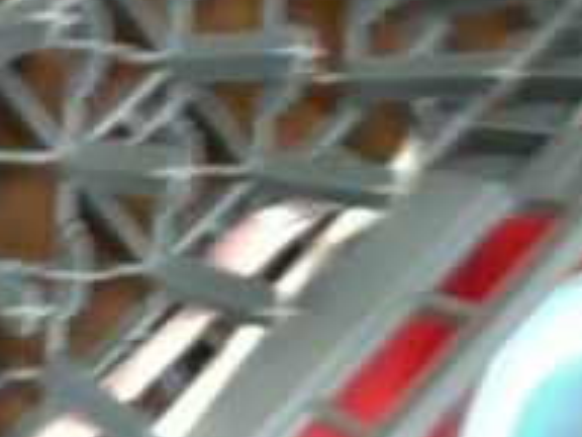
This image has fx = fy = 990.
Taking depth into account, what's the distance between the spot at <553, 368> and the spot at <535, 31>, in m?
Approx. 0.146 m.

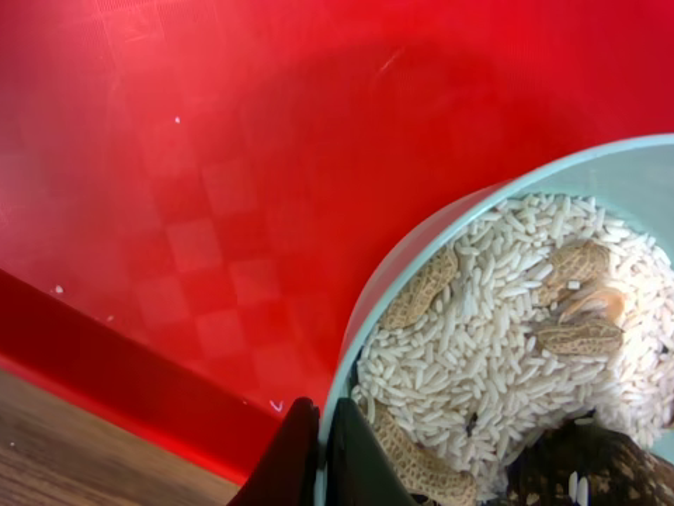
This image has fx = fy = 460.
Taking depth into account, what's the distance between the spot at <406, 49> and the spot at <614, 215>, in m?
Approx. 0.071 m.

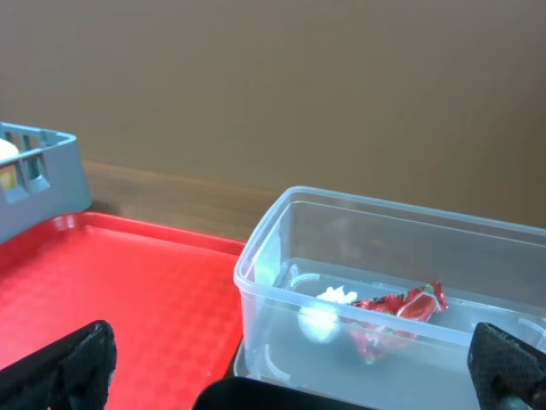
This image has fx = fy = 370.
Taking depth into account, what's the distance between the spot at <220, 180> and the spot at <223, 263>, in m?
Approx. 0.256 m.

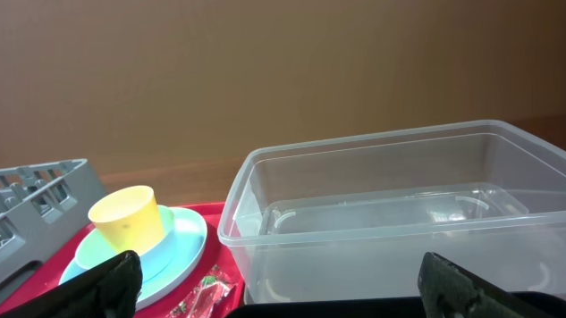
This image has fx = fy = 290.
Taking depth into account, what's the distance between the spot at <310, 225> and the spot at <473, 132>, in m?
Approx. 0.234 m.

